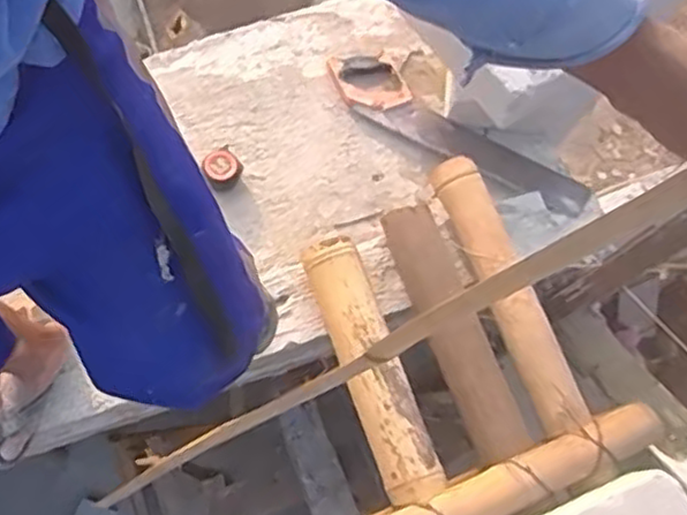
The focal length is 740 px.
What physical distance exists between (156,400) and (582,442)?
2.188ft

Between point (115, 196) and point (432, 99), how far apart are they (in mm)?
984

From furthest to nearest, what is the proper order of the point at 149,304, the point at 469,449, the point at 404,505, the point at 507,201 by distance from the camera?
the point at 469,449 → the point at 507,201 → the point at 404,505 → the point at 149,304

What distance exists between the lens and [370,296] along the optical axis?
45.18 inches

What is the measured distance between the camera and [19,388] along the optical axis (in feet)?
3.361

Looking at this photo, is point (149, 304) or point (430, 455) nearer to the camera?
point (149, 304)

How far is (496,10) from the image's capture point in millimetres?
395

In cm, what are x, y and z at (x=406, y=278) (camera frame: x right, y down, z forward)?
(9.6, 3.4, 122.0)

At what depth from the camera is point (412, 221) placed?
1210 mm

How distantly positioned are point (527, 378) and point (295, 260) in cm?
40.7

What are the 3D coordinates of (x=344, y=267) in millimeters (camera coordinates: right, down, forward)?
(-3, 16, 1146)

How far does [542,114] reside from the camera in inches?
54.72

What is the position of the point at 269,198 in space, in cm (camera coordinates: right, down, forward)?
(-13.5, -10.5, 132.1)

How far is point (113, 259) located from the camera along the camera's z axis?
53.9 centimetres

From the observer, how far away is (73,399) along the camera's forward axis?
3.531 ft

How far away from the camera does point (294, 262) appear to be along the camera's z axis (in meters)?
1.257

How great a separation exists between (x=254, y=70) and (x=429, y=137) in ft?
1.146

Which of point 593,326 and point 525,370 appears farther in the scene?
point 593,326

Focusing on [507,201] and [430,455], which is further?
[507,201]

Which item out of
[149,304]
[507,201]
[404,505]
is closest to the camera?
[149,304]

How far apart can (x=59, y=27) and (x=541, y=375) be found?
36.91 inches

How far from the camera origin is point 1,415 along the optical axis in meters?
1.024

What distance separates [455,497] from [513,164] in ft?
1.969
